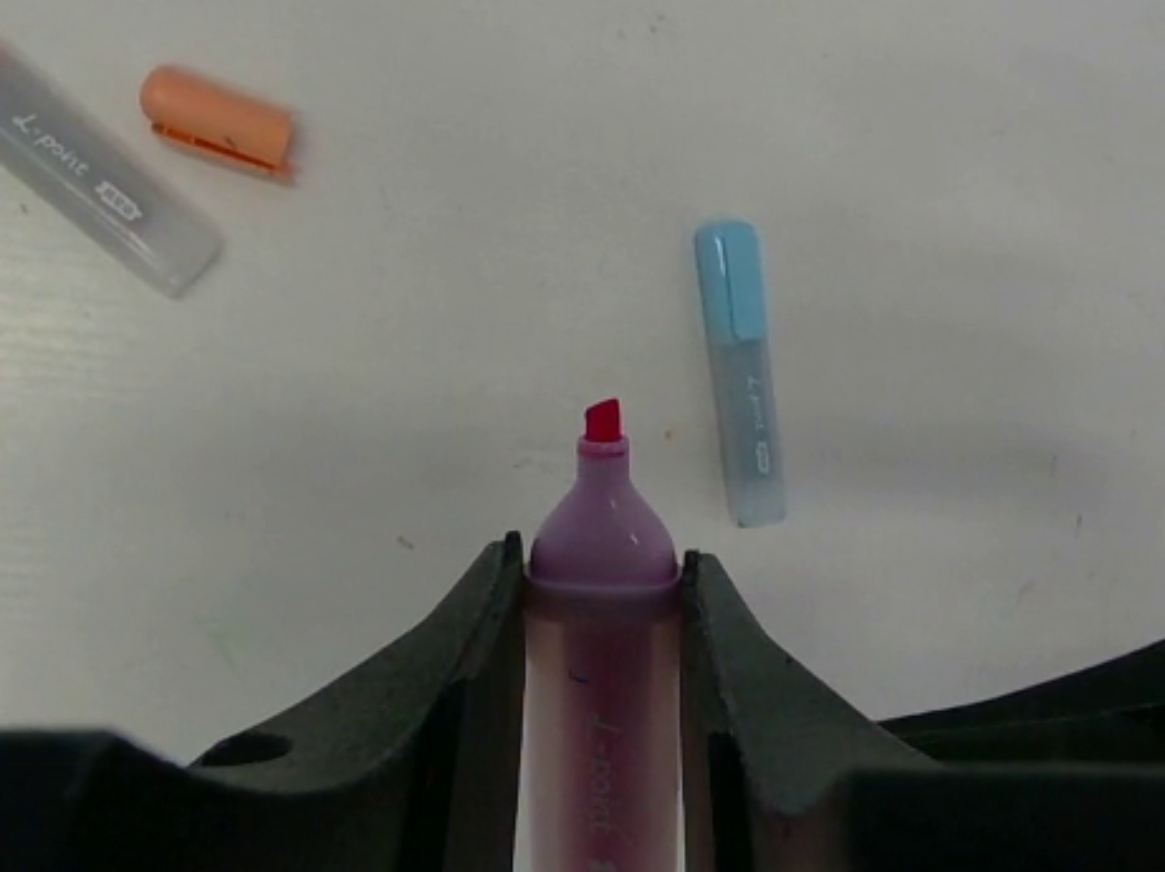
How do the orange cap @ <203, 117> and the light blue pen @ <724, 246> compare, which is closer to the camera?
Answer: The orange cap
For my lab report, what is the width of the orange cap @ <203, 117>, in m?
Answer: 0.020 metres
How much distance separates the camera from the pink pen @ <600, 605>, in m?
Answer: 0.140 metres
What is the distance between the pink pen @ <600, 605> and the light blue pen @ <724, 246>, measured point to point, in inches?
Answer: 10.0 inches
